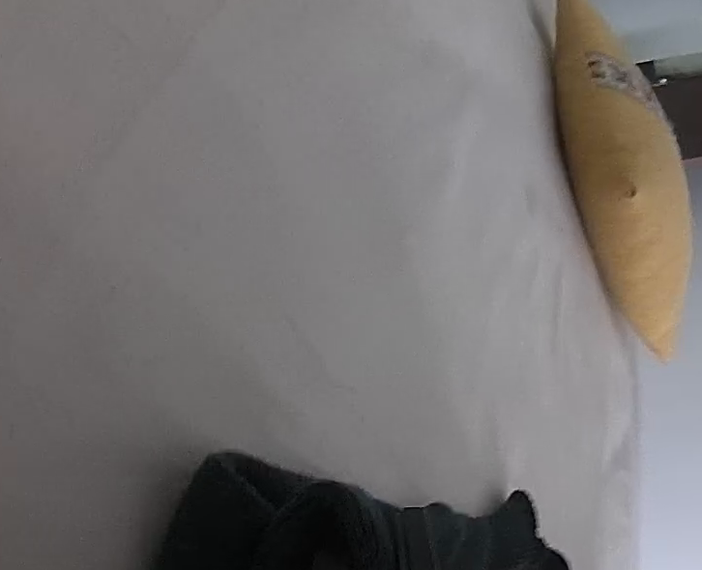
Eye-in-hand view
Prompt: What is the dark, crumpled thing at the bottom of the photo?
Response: A piece of dark fabric, probably clothing

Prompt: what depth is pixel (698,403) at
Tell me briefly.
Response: Maybe 1.722m.

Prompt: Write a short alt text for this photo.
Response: A pale, softly lit fabric surface with a cushion on one side and dark cloth along the bottom edge.

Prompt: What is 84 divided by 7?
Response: It is 12

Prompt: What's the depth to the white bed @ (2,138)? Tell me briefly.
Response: 0.104m or so.

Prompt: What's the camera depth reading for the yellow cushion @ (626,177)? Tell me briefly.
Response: Its depth is about 0.533m.

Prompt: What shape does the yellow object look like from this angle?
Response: It is a plump, elongated shape that tapers to a point at its lower end.

